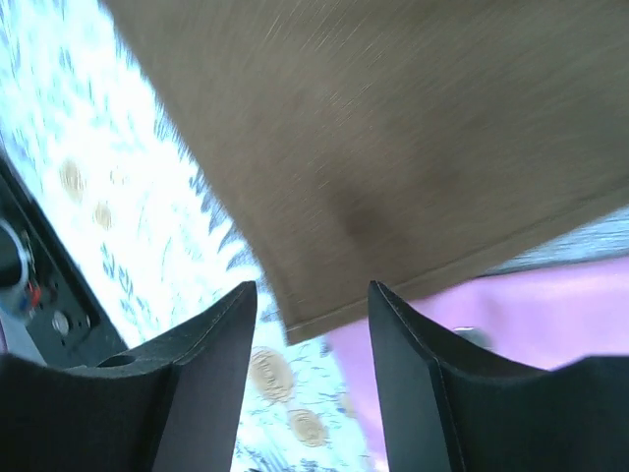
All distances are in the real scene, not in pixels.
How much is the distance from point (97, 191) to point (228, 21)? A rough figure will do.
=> 16 cm
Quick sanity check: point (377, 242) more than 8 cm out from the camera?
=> yes
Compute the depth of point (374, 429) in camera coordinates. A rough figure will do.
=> 20 cm
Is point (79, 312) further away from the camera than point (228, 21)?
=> yes
